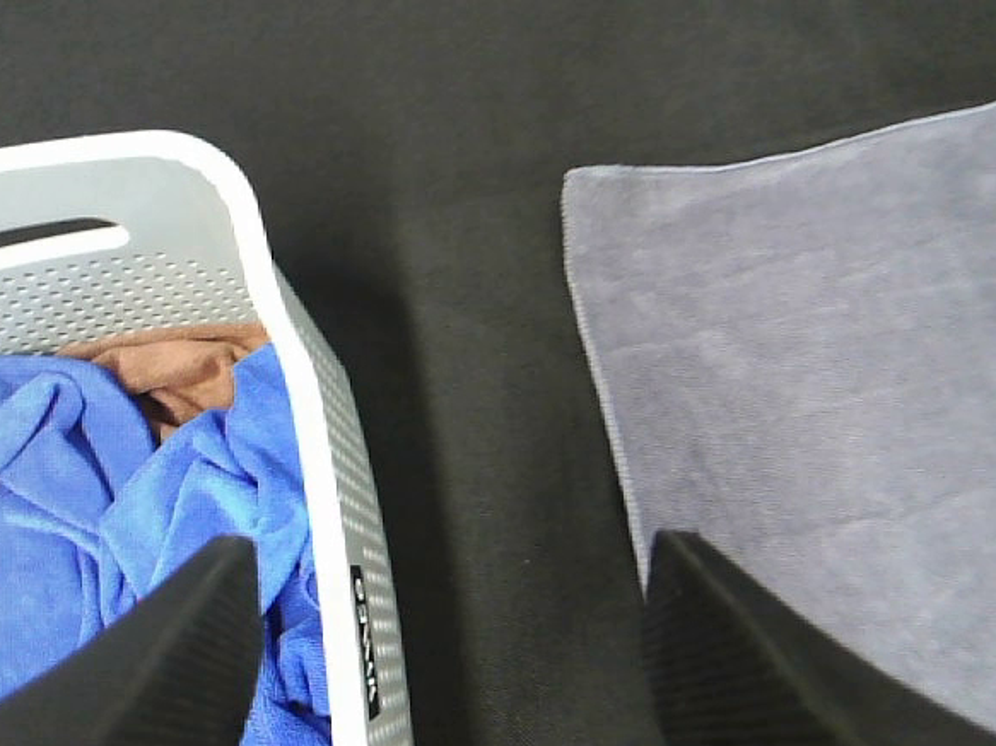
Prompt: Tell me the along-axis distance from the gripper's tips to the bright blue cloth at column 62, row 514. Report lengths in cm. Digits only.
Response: 24.6

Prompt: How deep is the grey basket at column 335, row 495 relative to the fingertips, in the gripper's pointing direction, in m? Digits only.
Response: 0.167

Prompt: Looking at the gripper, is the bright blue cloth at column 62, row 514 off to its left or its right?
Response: left

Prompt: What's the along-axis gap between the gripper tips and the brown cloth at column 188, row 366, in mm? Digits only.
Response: 315

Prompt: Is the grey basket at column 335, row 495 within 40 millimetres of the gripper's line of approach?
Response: no

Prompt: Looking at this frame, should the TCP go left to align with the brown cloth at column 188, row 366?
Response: yes

